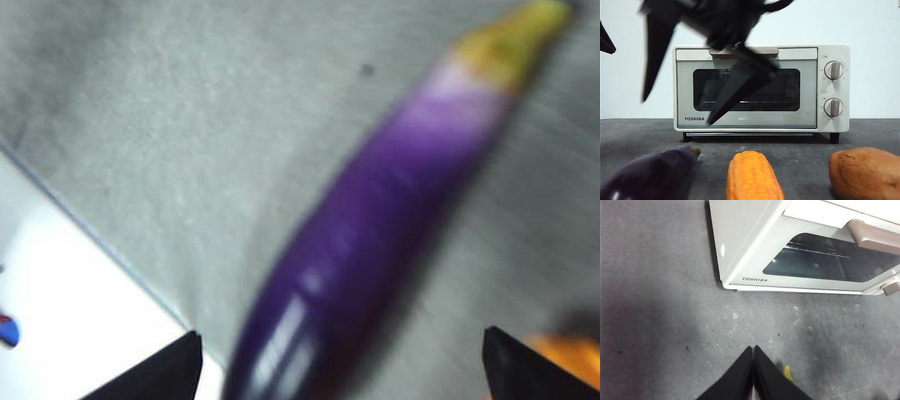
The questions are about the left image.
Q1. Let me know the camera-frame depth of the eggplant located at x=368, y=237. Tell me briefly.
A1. About 7.5 in.

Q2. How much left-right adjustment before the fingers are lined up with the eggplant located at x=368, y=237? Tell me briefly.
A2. Close to 0.4 in to the right.

